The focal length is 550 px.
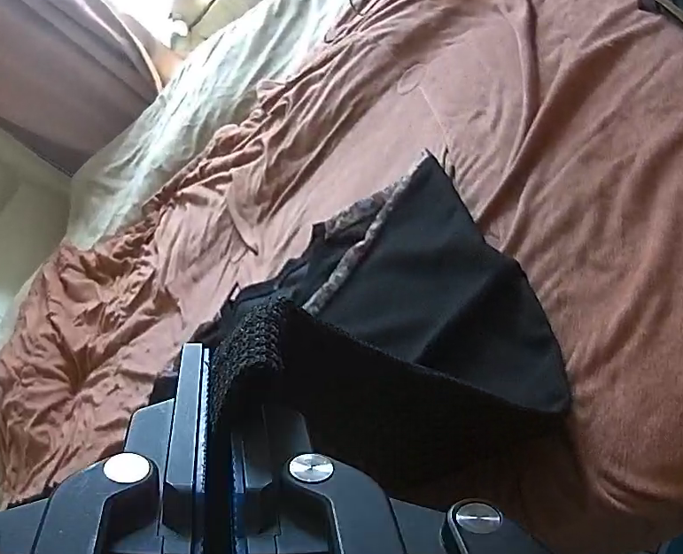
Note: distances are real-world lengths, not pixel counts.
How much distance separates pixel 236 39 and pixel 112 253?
673 mm

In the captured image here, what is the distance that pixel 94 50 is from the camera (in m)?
1.706

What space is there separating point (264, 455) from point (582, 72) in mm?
431

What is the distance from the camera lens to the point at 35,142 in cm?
197.7

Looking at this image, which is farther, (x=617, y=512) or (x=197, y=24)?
(x=197, y=24)

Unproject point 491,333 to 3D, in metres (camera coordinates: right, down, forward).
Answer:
(0.098, 0.037, 0.358)

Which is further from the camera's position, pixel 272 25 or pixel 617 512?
pixel 272 25

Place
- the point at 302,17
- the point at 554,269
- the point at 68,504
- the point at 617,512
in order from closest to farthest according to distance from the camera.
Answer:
the point at 68,504 < the point at 617,512 < the point at 554,269 < the point at 302,17

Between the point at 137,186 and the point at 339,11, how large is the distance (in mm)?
725

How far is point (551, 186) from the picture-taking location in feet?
1.273

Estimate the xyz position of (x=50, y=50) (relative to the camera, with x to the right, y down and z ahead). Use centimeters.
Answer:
(-100.9, -80.7, 169.1)

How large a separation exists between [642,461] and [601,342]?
74mm

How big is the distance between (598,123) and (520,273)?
127 millimetres

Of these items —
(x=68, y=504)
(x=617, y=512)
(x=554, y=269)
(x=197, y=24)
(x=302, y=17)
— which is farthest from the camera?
(x=197, y=24)

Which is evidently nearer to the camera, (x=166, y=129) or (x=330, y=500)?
(x=330, y=500)

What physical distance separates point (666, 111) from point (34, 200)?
2.125 meters

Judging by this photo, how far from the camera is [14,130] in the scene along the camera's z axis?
1942mm

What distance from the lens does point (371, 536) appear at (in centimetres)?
7.6

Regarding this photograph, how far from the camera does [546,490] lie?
278 mm

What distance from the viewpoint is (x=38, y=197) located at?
194.1cm

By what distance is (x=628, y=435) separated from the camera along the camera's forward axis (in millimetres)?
259

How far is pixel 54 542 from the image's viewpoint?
6.5cm

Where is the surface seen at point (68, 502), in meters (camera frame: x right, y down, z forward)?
(-0.039, 0.035, 0.073)
